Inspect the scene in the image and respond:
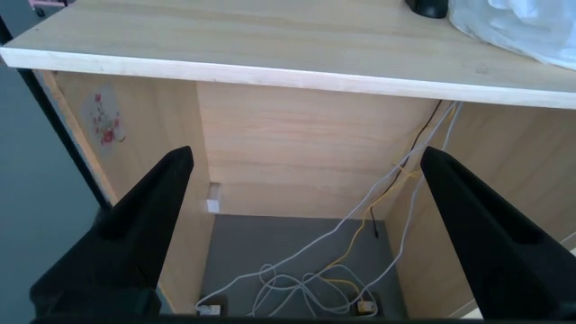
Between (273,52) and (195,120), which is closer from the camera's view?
(273,52)

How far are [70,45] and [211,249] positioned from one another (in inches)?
38.65

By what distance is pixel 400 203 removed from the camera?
3.810ft

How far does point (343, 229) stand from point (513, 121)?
2.418 ft

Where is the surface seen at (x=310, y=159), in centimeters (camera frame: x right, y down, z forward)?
(7.5, -2.9, 104.0)

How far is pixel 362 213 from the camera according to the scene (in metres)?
1.249

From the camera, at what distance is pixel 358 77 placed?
282mm

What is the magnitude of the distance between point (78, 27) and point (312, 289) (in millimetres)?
1026

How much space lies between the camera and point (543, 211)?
594 millimetres

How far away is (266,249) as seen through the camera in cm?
117.2

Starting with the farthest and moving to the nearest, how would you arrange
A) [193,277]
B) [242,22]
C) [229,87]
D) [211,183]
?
[211,183] > [193,277] > [229,87] > [242,22]

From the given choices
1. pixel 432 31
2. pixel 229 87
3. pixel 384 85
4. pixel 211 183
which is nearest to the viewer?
pixel 384 85

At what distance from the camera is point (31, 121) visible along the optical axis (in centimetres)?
141.5

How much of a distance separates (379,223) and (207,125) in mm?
815

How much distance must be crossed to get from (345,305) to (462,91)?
960mm

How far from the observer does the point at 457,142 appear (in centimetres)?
84.6

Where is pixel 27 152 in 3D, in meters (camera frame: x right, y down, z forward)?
(-1.186, -0.073, 1.363)

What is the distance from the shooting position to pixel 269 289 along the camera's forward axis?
3.547ft

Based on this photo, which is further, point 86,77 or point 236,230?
point 236,230

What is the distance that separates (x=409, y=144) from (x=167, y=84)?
754mm

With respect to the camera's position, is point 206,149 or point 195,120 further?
point 206,149

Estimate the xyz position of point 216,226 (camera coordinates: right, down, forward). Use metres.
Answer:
(-0.290, 0.235, 1.219)

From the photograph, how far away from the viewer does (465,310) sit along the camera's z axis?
0.793 m
